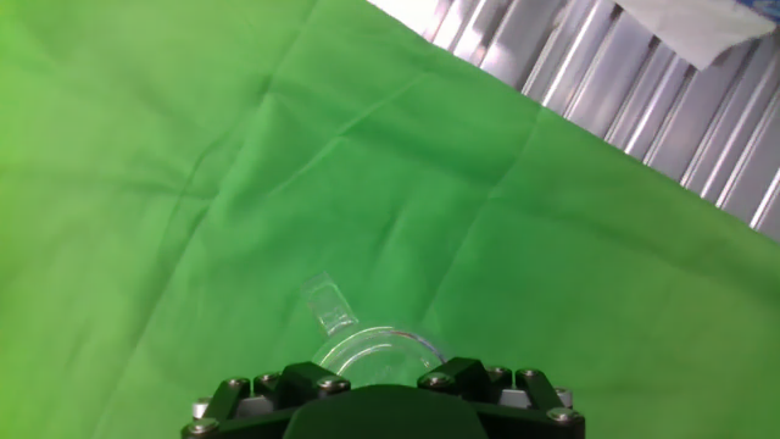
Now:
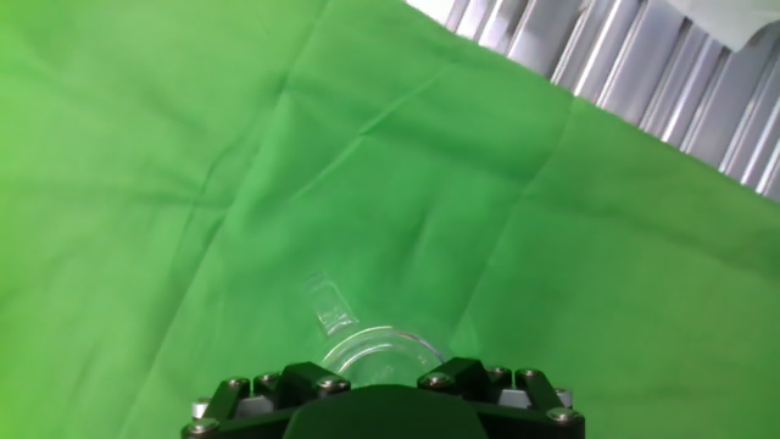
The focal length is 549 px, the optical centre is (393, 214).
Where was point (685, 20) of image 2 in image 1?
[654, 38]
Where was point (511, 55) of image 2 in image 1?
[483, 66]
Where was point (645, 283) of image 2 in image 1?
[603, 286]
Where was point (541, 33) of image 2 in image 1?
[513, 47]
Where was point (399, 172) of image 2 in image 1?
[373, 172]
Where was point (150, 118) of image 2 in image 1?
[142, 114]
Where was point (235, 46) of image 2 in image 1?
[223, 50]
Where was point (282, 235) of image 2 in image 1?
[261, 227]
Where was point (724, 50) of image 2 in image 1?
[690, 68]
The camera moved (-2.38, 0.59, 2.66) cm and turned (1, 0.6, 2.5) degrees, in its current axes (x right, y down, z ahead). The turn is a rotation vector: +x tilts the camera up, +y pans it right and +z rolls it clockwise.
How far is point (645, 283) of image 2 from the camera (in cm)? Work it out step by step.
Match in image 1: (603, 286)
Lens distortion: small
Corrected for the turn = (603, 286) rotated by (-1, -0.6, -2.5) degrees = (600, 286)
Parallax in x = 600 - 645 = -45 px
Pixels from centre = 600 - 393 = 207 px
Depth = (focal length * move right - pixels from centre * move ahead) / parallax = (549 * (-2.38) - 207 * 2.66) / (-45) = (-1306.62 - 550.62) / (-45) = -1857.24 / (-45) = 41.3 cm
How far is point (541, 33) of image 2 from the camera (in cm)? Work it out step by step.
Match in image 1: (513, 47)
Lens distortion: small
Corrected for the turn = (513, 47) rotated by (-1, -0.6, -2.5) degrees = (499, 53)
Parallax in x = 499 - 541 = -42 px
Pixels from centre = 499 - 393 = 106 px
Depth = (focal length * move right - pixels from centre * move ahead) / parallax = (549 * (-2.38) - 106 * 2.66) / (-42) = (-1306.62 - 281.96) / (-42) = -1588.58 / (-42) = 37.8 cm
